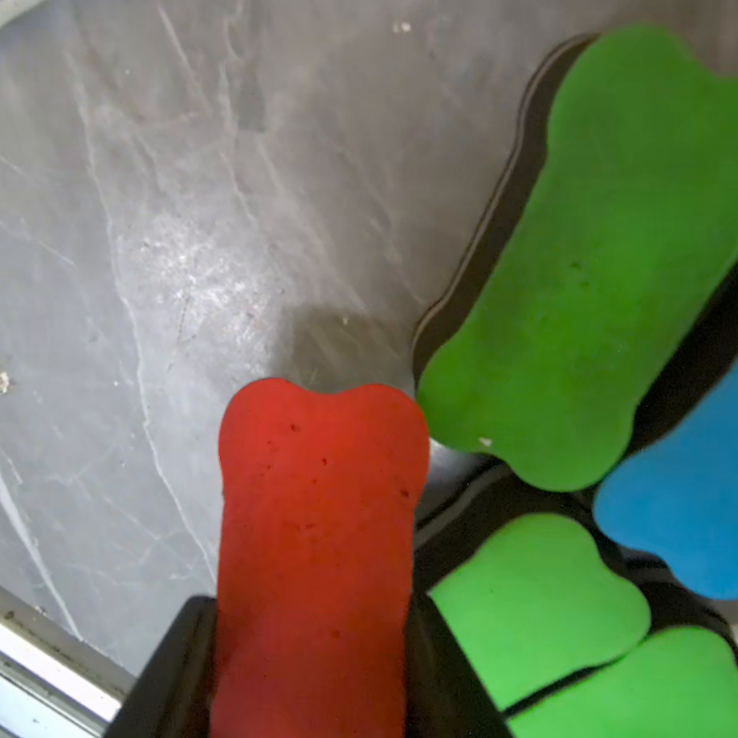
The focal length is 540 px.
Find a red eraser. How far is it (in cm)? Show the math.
Location: (317, 498)
Endpoints: (217, 585), (410, 591)
Size in the image = √((410 - 217)² + (591 - 585)²) = 193 px
Real size ≈ 3.2 cm
Depth = focal length × real size / size in the image = 540 × 3.2 / 193 = 9.0 cm
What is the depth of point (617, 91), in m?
0.08
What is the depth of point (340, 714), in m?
0.08
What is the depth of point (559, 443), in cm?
10.0
